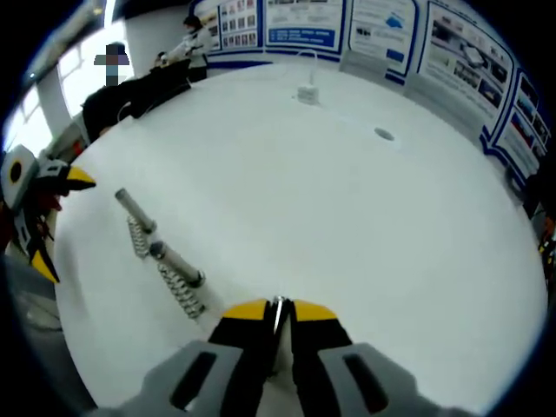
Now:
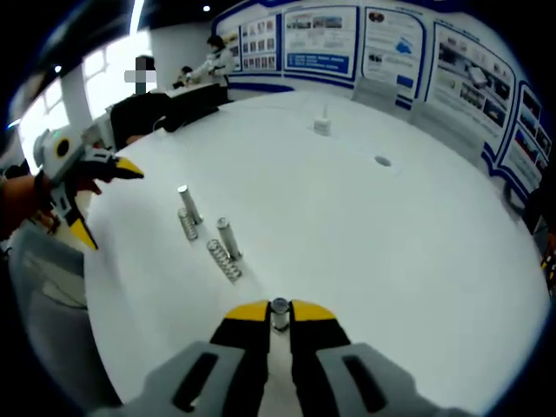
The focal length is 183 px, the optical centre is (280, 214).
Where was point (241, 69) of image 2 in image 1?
[220, 48]
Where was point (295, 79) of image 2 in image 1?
[278, 54]
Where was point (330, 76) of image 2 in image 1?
[315, 49]
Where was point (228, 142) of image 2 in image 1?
[196, 121]
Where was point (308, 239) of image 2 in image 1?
[298, 248]
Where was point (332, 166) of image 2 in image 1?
[324, 140]
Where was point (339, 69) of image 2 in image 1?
[324, 43]
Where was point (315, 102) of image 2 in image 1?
[300, 73]
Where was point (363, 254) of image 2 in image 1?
[373, 264]
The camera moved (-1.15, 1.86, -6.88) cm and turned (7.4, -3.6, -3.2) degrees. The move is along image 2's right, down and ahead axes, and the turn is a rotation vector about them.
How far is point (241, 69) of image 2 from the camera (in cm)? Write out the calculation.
Match in image 1: (220, 48)
Lens distortion: too large to triangulate
Estimated depth ≈ 274.4 cm
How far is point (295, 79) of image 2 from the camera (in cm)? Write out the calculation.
Match in image 1: (278, 54)
Lens distortion: too large to triangulate
Estimated depth ≈ 213.3 cm
